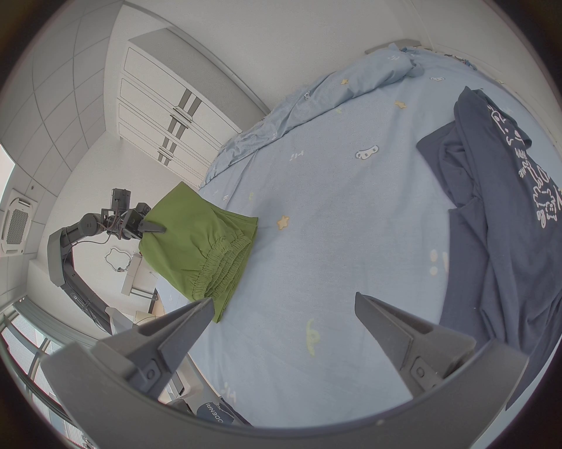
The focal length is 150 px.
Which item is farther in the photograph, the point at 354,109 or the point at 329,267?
the point at 354,109

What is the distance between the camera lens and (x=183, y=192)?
0.310 m

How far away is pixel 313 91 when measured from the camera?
52.9 cm

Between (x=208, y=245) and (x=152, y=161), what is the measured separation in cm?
275.8

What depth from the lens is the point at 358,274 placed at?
0.193 metres

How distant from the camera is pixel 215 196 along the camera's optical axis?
2.701 ft

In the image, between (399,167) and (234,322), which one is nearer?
(399,167)

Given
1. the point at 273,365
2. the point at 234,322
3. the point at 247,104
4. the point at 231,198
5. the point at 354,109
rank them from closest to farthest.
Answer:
the point at 273,365, the point at 234,322, the point at 354,109, the point at 231,198, the point at 247,104

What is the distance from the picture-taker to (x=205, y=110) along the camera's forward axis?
107.8cm

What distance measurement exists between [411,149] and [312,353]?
15.01 inches

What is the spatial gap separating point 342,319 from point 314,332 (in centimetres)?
4.7

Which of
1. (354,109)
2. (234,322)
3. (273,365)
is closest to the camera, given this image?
(273,365)

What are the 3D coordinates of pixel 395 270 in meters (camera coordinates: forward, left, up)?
(0.163, -0.148, -0.058)

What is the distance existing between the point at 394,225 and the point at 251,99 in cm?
187.4

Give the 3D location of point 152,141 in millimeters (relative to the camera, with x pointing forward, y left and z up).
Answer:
(1503, 1726, 1132)

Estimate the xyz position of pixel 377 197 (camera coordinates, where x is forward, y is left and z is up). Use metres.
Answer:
(0.224, -0.162, 0.046)

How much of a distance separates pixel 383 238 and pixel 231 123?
1.501 meters

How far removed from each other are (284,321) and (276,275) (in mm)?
87

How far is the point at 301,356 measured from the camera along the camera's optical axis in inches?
7.07

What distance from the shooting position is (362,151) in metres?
0.287

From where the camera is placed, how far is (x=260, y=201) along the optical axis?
0.456 m

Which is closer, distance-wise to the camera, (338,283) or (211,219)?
(338,283)

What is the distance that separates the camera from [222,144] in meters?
1.440
